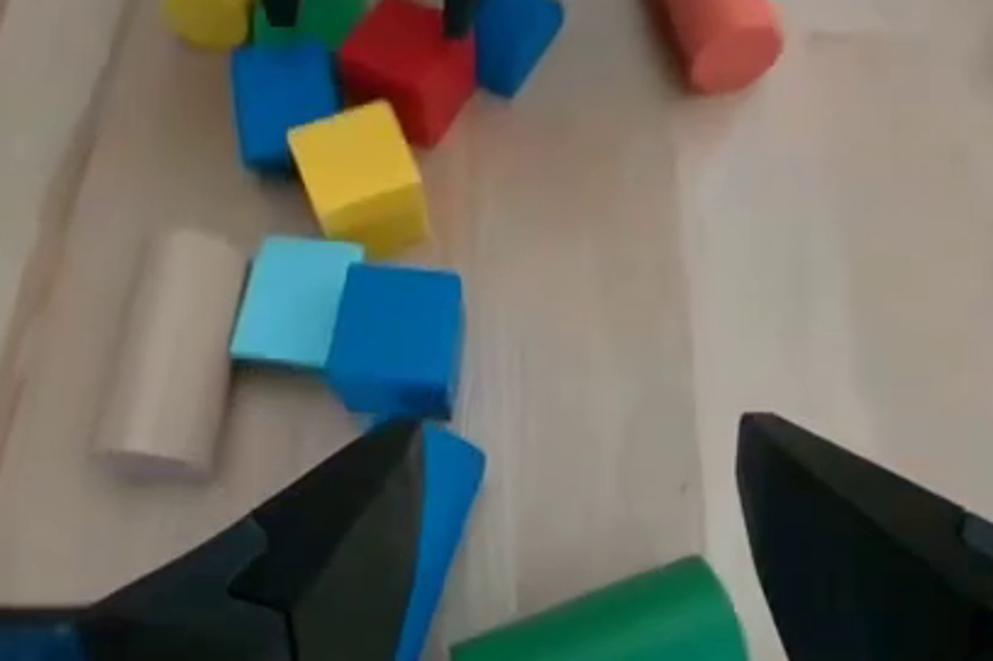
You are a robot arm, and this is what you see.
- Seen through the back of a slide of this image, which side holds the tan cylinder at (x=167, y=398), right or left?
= right
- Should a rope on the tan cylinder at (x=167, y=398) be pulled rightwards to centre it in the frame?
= yes
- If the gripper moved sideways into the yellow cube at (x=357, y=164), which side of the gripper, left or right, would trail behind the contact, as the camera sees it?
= right
